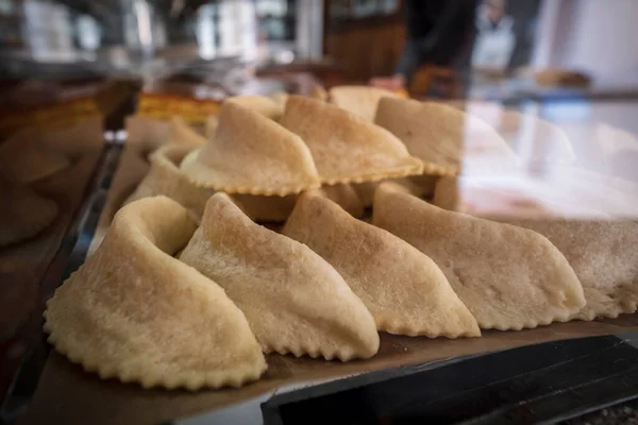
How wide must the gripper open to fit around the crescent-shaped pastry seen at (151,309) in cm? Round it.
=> 9
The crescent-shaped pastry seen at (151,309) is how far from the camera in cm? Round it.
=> 30
